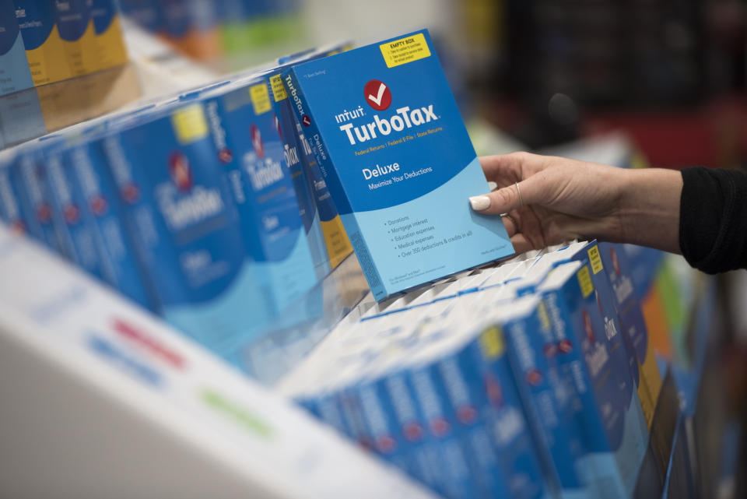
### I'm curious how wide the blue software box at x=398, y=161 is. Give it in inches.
It's about 4.6 in across.

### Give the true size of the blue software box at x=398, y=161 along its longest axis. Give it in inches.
Best guess, 7.5 in.

